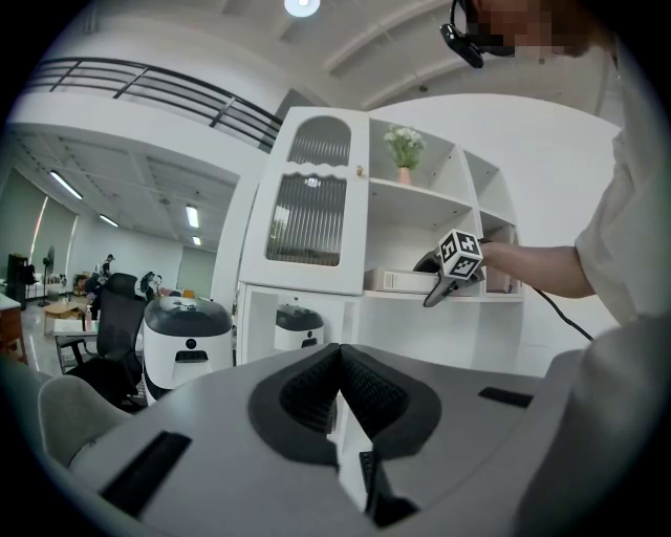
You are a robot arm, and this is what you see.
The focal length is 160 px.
**Question:** Which one's further back, point (x=391, y=235) or point (x=226, y=266)?
**Answer:** Point (x=226, y=266)

**Question:** Work out how far point (x=220, y=220) is from the camera's viewpoint. A rough figure will do. Don't use digits.
**Answer:** Two hundred eighty-one centimetres

**Question:** distance from camera to point (x=233, y=223)? A rough figure will do. Don't use digits.
**Answer:** One hundred forty-four centimetres

**Question:** Looking at this photo, what's the depth of point (x=265, y=257)? A rough figure will do. Don't use digits.
**Answer:** Thirty-six centimetres

